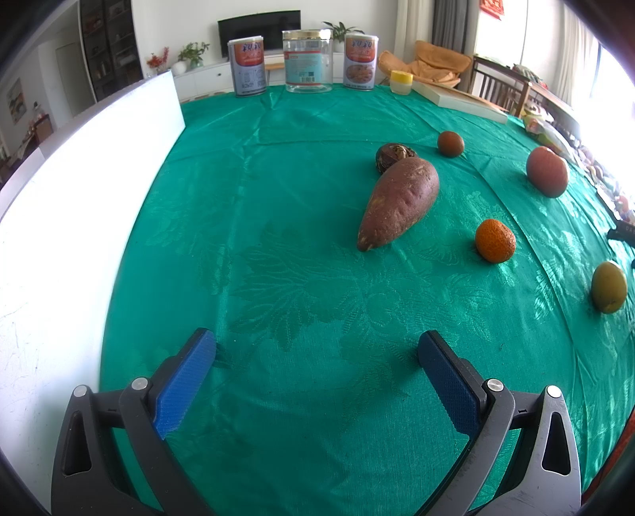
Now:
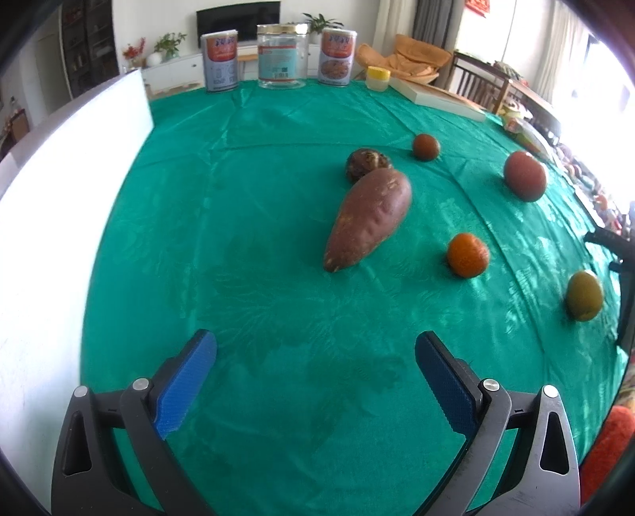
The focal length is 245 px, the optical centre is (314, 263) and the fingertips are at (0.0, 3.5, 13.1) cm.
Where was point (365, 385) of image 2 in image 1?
[397, 363]
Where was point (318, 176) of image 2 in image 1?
[349, 169]
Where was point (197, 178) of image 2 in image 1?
[230, 171]
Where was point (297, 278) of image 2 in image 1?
[330, 258]
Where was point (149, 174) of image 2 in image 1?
[183, 167]
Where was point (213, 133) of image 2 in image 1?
[245, 131]
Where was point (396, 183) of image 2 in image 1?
[424, 170]
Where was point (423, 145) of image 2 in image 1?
[448, 141]
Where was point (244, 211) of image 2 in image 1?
[278, 199]
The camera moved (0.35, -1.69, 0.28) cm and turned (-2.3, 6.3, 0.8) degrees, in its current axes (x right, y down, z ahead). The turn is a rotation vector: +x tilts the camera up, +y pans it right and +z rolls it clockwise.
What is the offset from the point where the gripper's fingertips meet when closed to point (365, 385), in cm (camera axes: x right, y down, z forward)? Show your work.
In image 1: (397, 363)
Lens distortion: too large to triangulate
Depth ≈ 10.7 cm
Right of the camera ≈ 2.5 cm
Down from the camera ≈ 6.0 cm
From the fingertips = (right, down, depth) - fingertips = (2.5, 6.0, 10.7) - (0.0, 3.5, 13.1) = (2.5, 2.5, -2.4) cm
Is that point where the fingertips would close? maybe
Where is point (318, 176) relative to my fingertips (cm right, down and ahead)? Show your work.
In image 1: (349, 169)
Lens distortion: too large to triangulate
Depth ≈ 19.2 cm
Right of the camera ≈ 0.4 cm
Down from the camera ≈ -7.1 cm
From the fingertips = (right, down, depth) - fingertips = (0.4, -7.1, 19.2) - (0.0, 3.5, 13.1) = (0.4, -10.6, 6.1) cm
Is that point where the fingertips would close? no
